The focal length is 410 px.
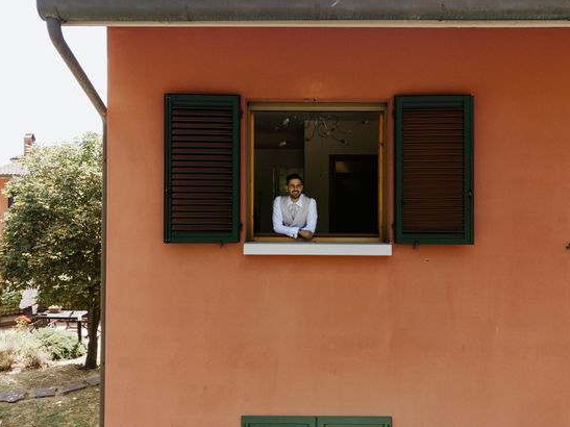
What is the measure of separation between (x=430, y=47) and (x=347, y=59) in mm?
680

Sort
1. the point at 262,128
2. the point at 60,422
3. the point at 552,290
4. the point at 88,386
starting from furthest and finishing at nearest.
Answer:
the point at 88,386
the point at 60,422
the point at 262,128
the point at 552,290

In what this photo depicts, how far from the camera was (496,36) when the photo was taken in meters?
3.25

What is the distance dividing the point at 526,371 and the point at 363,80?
268 cm

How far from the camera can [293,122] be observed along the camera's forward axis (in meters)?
6.32

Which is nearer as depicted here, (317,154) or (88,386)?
(317,154)

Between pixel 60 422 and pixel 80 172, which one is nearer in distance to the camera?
pixel 60 422

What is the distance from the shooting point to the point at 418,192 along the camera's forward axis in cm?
326

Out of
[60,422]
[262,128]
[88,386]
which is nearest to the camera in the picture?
[262,128]

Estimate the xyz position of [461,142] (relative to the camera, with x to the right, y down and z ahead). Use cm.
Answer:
(140, -57, 322)

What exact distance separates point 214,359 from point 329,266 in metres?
1.19

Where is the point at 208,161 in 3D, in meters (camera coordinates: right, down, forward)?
(-0.61, -0.41, 3.33)

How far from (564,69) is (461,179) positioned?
123 cm

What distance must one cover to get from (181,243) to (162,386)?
3.84ft

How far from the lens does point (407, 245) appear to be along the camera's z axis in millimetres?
3287

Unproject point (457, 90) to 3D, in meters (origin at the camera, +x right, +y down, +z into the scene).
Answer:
(1.40, -1.00, 3.26)

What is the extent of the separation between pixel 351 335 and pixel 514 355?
1.31m

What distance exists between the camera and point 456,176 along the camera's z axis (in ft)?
10.6

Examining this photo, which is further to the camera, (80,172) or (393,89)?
(80,172)

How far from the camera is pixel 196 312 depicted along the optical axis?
3.37 meters

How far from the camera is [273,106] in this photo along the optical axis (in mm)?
3435

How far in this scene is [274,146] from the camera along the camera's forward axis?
1065 cm

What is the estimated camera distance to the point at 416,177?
3.27 m
